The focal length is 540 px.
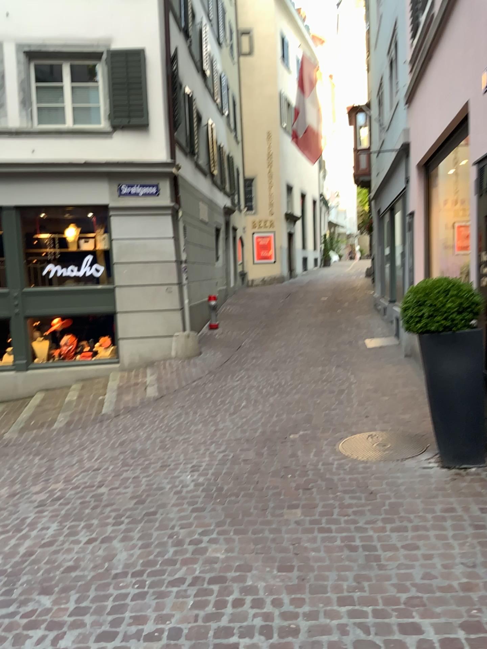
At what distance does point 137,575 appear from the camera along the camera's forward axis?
2.76 m

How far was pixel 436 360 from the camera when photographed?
3.79 m

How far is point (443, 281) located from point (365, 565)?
215cm

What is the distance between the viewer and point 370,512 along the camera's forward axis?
3201 mm

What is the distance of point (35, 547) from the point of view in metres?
3.22

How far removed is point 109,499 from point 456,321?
2730mm

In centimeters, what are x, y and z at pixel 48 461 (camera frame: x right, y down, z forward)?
(-179, 133, 498)

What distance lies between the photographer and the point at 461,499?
3.25m

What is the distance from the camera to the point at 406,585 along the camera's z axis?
244 centimetres

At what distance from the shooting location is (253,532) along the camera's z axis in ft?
10.1

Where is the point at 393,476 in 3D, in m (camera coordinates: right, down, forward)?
(1.03, 1.09, 3.69)

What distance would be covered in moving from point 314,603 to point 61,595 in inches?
49.1

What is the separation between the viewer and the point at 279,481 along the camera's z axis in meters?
3.80

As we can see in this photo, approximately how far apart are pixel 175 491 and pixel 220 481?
336 millimetres

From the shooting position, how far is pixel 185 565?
9.19 feet

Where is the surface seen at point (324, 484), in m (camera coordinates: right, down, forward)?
(0.56, 1.14, 3.68)
